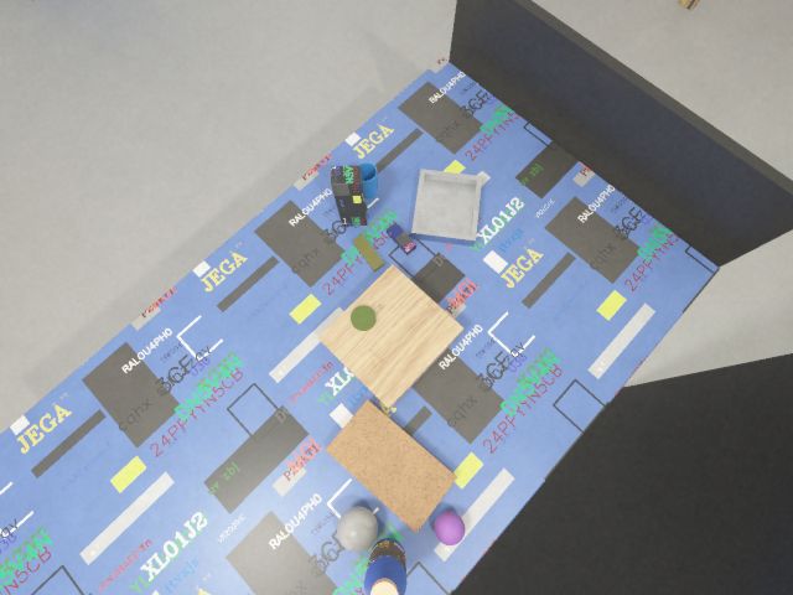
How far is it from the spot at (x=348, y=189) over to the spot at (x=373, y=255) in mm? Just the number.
136
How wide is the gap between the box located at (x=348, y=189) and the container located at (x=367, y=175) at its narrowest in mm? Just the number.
20
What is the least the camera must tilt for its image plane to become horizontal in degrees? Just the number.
17
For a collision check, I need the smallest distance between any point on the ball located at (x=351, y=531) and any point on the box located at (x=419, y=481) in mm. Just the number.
19
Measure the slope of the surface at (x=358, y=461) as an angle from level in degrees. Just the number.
0
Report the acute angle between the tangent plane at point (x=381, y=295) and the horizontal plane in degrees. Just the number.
0
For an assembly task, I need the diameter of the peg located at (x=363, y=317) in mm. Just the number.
39
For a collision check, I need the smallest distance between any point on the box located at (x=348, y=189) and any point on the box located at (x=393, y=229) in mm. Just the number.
37
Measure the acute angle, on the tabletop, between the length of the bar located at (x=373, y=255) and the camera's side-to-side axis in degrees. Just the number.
54
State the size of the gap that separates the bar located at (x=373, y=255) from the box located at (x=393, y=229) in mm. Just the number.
36
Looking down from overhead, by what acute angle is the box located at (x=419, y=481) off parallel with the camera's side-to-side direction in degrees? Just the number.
40
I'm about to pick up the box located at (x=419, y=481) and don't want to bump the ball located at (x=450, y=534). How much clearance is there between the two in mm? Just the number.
10
